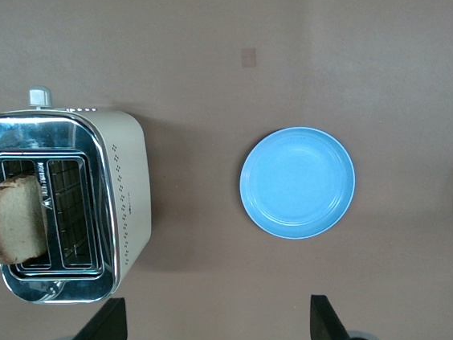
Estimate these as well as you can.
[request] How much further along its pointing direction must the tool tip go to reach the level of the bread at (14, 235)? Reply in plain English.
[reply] The forward distance from the fingertips along the approach axis to the bread at (14, 235) is 19.0 centimetres.
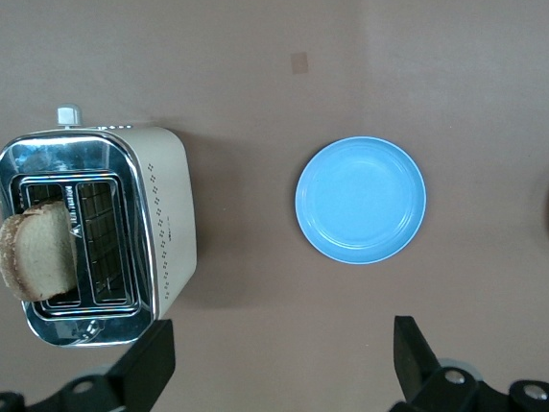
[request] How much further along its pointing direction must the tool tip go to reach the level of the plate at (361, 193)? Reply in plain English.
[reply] The forward distance from the fingertips along the approach axis to the plate at (361, 193) is 41.7 centimetres.
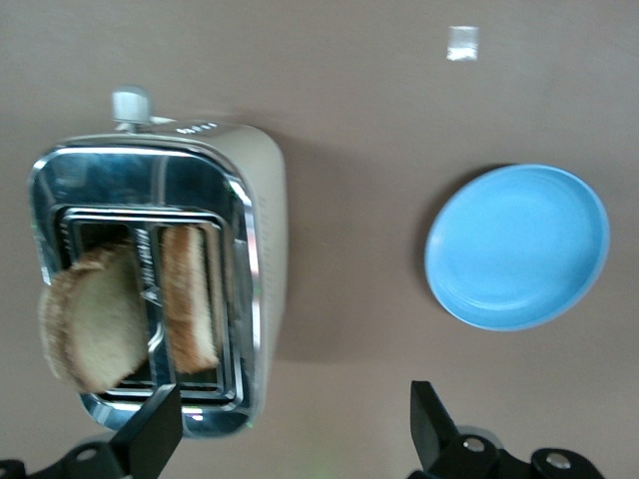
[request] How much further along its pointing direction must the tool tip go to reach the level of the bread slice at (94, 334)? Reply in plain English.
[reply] The forward distance from the fingertips along the approach axis to the bread slice at (94, 334) is 9.1 centimetres.
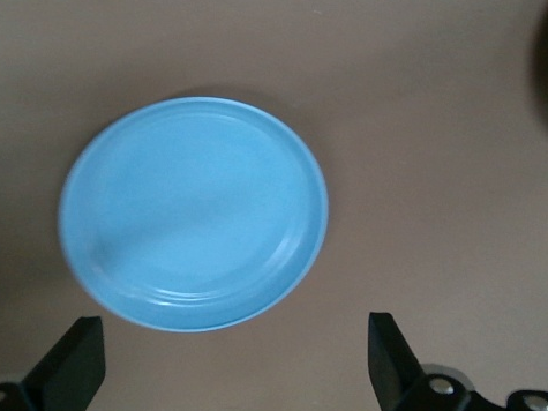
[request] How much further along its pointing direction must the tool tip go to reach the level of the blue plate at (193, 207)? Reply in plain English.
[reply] The forward distance from the fingertips along the approach axis to the blue plate at (193, 207) is 19.2 centimetres.
